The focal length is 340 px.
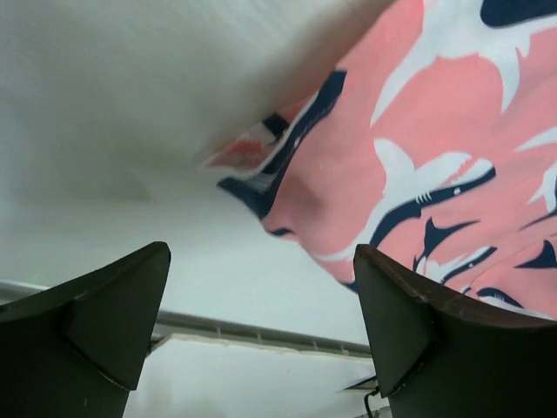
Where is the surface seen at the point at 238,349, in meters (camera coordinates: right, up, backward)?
(-0.033, -0.137, -0.338)

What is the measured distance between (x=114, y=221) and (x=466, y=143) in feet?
0.628

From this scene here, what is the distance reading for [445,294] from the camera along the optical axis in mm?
88

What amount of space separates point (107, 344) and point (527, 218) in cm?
28.4

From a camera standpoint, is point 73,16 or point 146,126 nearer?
point 73,16

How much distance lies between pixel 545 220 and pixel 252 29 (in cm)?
26.6

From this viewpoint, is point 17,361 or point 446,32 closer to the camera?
point 17,361

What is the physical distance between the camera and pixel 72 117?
129 mm

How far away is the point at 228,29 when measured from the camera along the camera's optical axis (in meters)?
0.116

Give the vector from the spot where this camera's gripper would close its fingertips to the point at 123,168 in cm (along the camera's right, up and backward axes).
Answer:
(-6.1, 3.6, -0.2)

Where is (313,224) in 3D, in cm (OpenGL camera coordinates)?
(2.5, -0.7, -19.8)

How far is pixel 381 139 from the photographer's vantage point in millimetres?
169

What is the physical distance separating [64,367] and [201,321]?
0.717ft

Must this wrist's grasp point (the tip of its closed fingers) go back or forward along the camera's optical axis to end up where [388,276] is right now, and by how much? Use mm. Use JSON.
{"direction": "back", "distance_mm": 46}

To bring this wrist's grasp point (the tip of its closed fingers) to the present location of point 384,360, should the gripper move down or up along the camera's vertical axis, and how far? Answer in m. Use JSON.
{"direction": "down", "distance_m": 0.031}

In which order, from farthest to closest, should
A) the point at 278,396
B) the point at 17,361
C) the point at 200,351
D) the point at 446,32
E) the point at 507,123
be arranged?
the point at 278,396 > the point at 200,351 > the point at 507,123 > the point at 446,32 > the point at 17,361

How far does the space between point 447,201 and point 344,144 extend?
3.82 inches

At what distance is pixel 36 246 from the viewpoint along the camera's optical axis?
17.7 centimetres

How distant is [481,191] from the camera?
0.215 metres

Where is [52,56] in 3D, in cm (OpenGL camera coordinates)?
(-7.2, 5.1, -11.1)

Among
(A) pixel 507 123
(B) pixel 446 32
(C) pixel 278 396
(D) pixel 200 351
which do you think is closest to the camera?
(B) pixel 446 32

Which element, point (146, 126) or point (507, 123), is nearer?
point (146, 126)

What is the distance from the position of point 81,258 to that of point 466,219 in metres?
0.251

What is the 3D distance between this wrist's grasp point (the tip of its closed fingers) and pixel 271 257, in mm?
83

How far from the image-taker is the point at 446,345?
0.069 m

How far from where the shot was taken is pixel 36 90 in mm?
118

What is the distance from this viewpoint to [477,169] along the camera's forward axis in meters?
0.198
